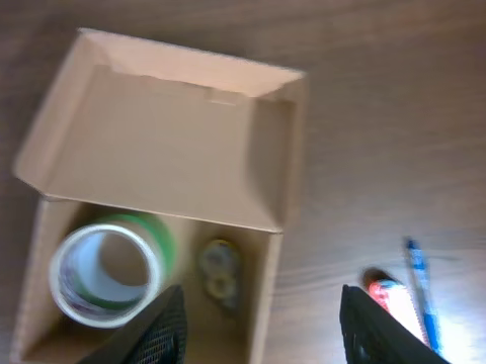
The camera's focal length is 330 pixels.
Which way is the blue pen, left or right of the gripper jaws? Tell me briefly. Looks like right.
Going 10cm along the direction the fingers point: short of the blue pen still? Yes
